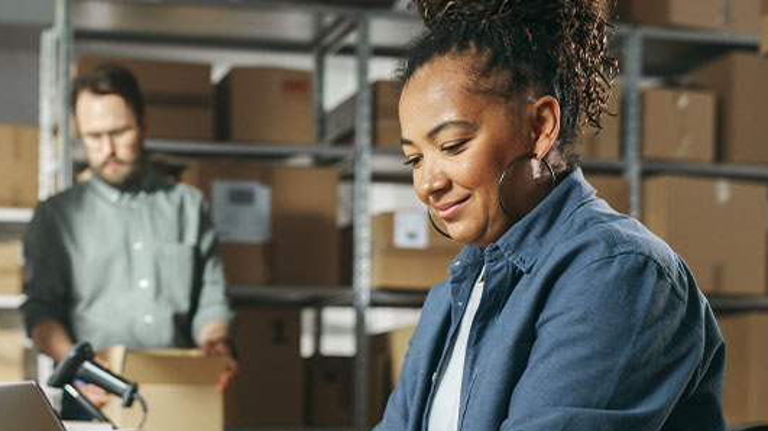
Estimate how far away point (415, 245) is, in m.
3.682
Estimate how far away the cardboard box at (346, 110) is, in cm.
376.8
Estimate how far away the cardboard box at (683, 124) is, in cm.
389.1
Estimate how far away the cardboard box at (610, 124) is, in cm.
386.9
